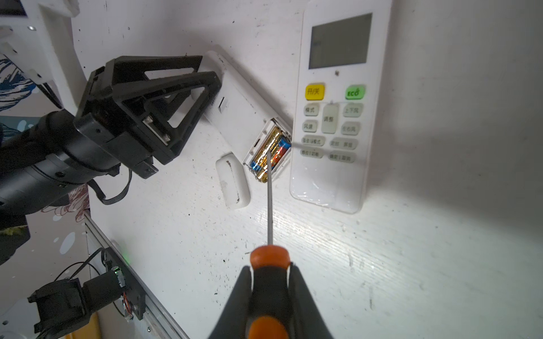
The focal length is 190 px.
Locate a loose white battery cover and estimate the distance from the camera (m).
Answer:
[232,180], 0.194 m

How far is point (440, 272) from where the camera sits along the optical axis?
0.378 ft

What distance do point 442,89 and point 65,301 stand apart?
1.957ft

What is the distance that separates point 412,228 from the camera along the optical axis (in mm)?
120

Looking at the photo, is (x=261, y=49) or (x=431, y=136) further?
(x=261, y=49)

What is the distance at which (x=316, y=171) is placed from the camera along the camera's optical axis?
0.443 feet

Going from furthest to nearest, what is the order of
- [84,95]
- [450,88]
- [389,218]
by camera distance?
[84,95], [389,218], [450,88]

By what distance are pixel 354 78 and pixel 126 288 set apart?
0.573m

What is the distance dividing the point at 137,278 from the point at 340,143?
50.4 centimetres

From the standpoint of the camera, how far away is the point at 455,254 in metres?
0.110

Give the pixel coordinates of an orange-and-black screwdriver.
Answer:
(269, 205)

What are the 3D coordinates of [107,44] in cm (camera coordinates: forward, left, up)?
(35.5, 30.6, 21.5)

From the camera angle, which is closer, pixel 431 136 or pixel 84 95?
pixel 431 136

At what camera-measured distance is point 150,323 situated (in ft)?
1.279

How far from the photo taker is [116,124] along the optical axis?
5.75 inches

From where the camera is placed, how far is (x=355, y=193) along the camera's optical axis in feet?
0.398

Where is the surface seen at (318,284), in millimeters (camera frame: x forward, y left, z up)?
(164, -41, -96)

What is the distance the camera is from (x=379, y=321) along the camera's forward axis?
13.9 cm

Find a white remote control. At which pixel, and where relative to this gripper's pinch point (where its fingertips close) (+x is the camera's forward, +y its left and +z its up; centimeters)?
[237,108], offset (7.6, 2.8, 9.9)

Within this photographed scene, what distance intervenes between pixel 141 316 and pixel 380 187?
1.752 ft
